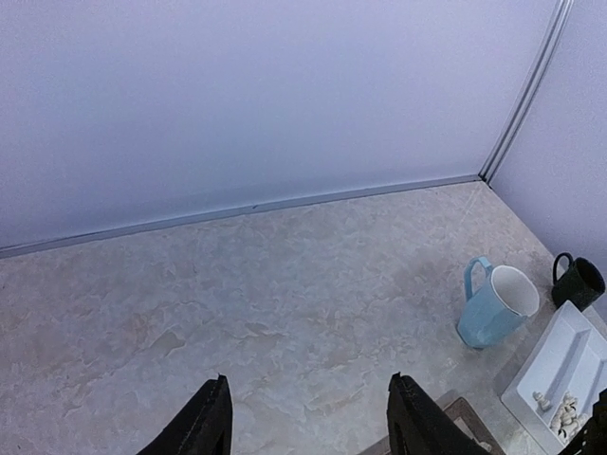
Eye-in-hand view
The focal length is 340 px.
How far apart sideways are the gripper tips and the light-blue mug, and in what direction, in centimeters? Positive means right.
23.6
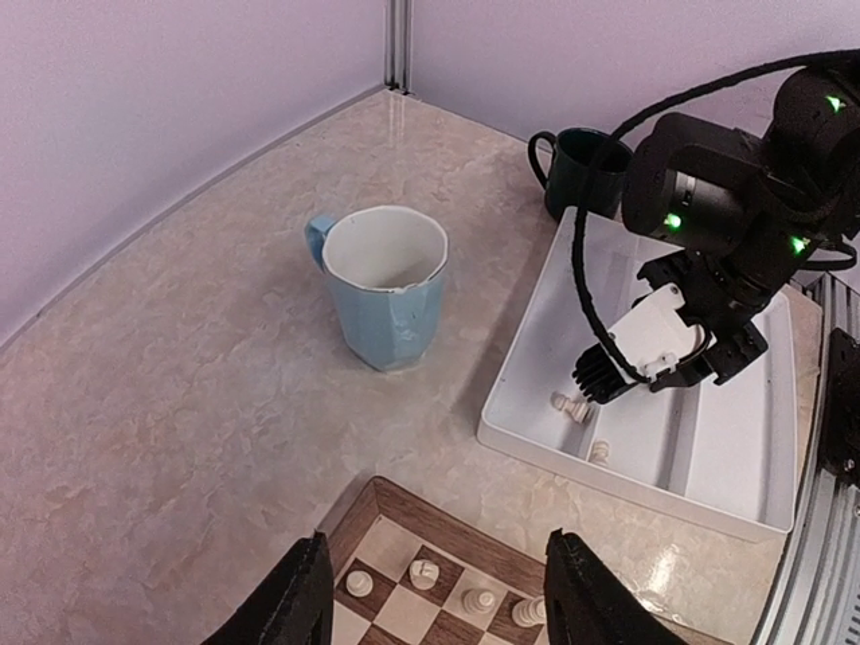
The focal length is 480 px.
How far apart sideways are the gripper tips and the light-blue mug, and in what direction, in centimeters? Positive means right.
-3.8
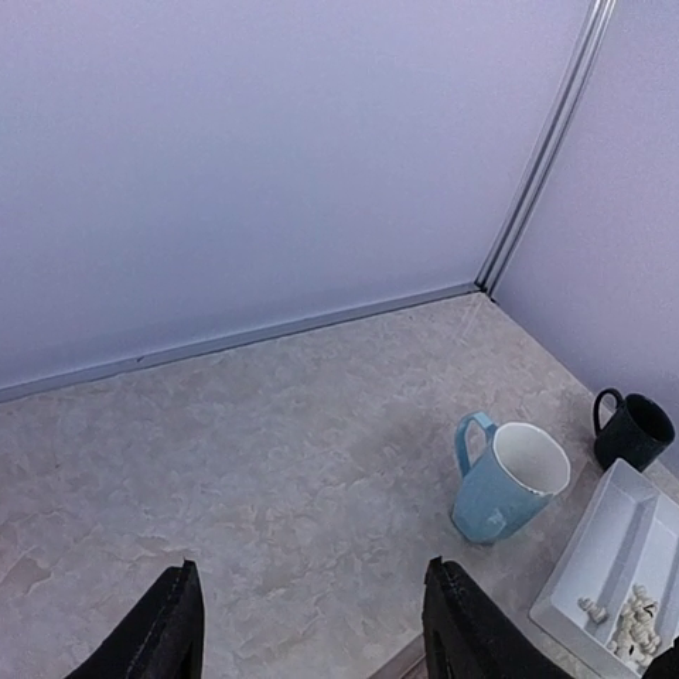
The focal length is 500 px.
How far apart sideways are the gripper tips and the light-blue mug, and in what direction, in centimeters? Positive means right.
16.2
